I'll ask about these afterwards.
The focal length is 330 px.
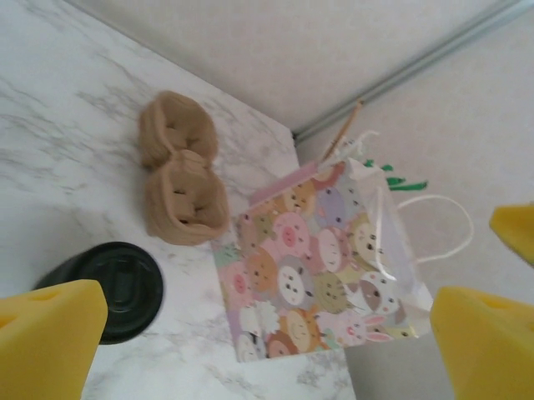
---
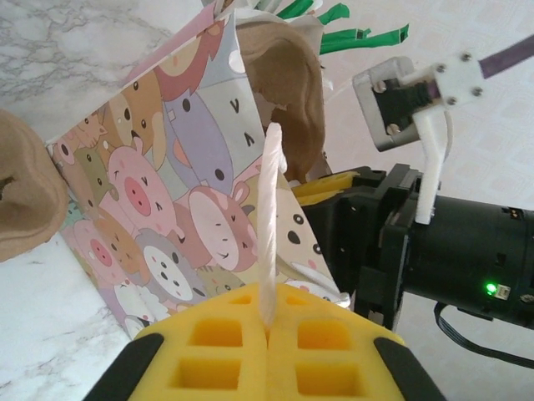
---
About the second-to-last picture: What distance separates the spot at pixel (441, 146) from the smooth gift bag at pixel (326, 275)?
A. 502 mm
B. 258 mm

A

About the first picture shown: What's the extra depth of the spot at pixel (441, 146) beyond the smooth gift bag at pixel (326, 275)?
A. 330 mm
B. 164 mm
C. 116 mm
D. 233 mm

A

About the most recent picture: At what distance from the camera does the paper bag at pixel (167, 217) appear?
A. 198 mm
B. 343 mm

A

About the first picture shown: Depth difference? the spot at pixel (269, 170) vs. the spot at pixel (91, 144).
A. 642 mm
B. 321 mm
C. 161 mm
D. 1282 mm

B

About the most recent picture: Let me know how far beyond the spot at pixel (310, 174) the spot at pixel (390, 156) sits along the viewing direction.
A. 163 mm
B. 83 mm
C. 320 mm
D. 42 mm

C

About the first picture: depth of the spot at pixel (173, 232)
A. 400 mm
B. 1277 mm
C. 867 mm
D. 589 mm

A

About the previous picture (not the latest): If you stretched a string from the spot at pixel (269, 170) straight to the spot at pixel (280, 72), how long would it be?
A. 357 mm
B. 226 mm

B

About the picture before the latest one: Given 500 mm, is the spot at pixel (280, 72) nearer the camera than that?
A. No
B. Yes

A

